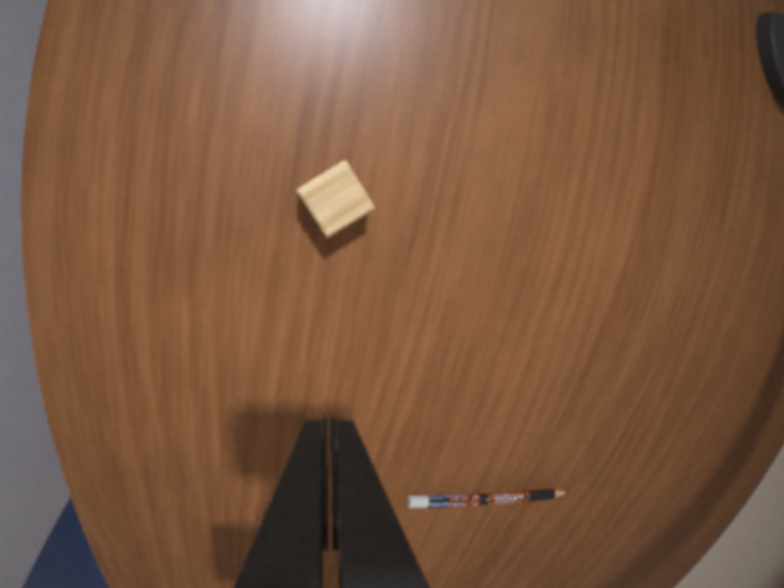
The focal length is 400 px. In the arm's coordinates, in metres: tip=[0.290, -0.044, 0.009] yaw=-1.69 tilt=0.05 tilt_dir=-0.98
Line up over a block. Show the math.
Block: at (336, 198)
Going straight down, the gripper lands at: (320, 303)
Error right in the image ≈ 0.006 m
Error up in the image ≈ 0.055 m
Image right, in the arm's axes = (cos(yaw), sin(yaw)) = (cos(-1.69), sin(-1.69)) = (-0.119, -0.993)
Image up, in the arm's axes = (-sin(yaw), cos(yaw)) = (0.993, -0.119)
Move = error right · image right + error up · image up = 0.006 · (-0.119, -0.993) + 0.055 · (0.993, -0.119) = (0.054, -0.013) m
Target = tip + move = (0.290, -0.044) + (0.054, -0.013) = (0.344, -0.057) m
Distance to move = √(0.054² + (-0.013)²) = 0.056 m
Lined up before moving (within 0.02 m)? 0.056 ≥ 0.02, so no
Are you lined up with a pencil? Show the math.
Pencil: at (481, 498)
Going straight down, the gripper lands at: (320, 303)
Error right in the image ≈ 0.115 m
Error up in the image ≈ -0.151 m
Image right, in the arm's axes = (cos(yaw), sin(yaw)) = (cos(-1.69), sin(-1.69)) = (-0.119, -0.993)
Image up, in the arm's axes = (-sin(yaw), cos(yaw)) = (0.993, -0.119)
Move = error right · image right + error up · image up = 0.115 · (-0.119, -0.993) + (-0.151) · (0.993, -0.119) = (-0.164, -0.096) m
Target = tip + move = (0.290, -0.044) + (-0.164, -0.096) = (0.126, -0.140) m
Distance to move = √((-0.164)² + (-0.096)²) = 0.190 m
Lined up (within 0.02 m)? 0.190 ≥ 0.02, so no
